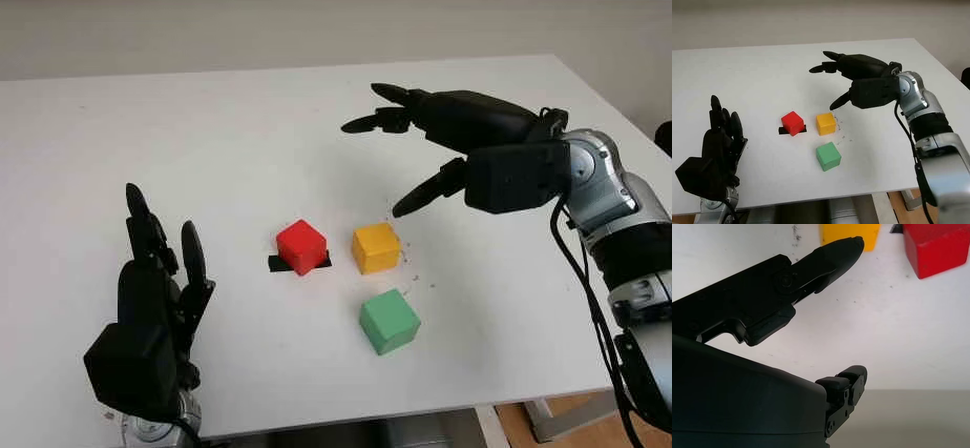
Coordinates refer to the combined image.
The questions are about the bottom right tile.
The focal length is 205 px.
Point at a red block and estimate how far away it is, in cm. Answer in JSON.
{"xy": [937, 239], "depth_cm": 18.1}
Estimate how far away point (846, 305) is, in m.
0.33
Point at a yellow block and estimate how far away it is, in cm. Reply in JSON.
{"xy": [851, 226], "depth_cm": 16.8}
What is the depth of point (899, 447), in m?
0.85
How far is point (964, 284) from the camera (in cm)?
30.0
